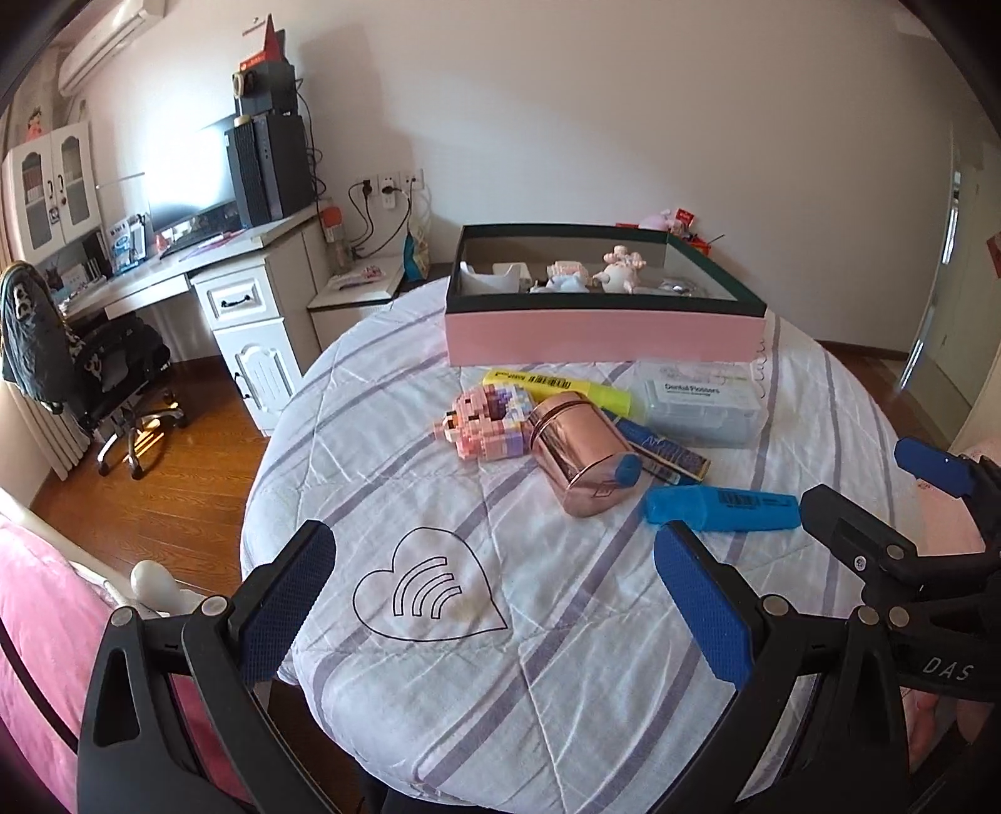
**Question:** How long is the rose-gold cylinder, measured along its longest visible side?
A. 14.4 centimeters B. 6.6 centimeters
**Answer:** B

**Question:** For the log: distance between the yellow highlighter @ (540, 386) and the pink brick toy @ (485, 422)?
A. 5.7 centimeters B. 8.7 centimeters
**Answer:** A

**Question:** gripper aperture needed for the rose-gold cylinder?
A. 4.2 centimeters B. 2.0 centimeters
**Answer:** A

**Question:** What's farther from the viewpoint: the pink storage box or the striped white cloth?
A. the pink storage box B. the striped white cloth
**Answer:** A

